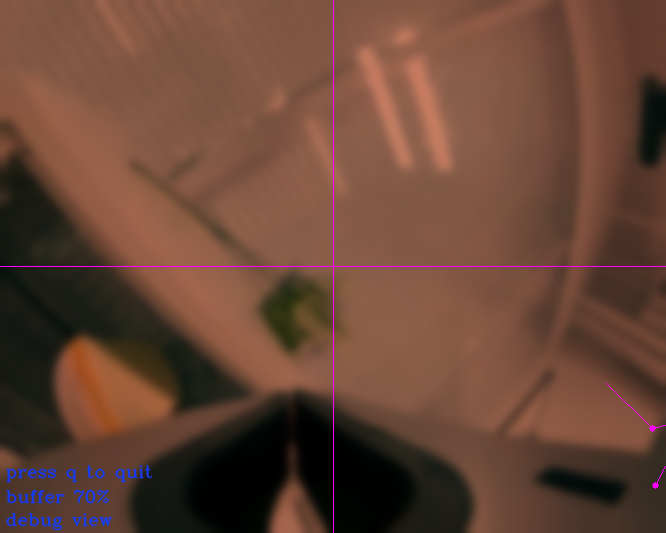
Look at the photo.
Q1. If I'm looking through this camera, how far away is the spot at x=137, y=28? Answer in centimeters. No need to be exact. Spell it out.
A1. twenty-three centimetres

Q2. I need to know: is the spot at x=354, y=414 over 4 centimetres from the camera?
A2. yep

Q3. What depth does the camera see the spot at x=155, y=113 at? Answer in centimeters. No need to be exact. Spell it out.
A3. twenty-nine centimetres

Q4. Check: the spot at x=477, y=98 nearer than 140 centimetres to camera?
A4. yep

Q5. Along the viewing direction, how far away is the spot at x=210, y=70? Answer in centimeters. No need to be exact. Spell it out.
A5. thirty-one centimetres

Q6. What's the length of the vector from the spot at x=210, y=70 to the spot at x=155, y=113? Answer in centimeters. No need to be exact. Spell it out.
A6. ten centimetres

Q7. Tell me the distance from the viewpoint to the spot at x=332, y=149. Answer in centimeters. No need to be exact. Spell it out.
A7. forty-five centimetres

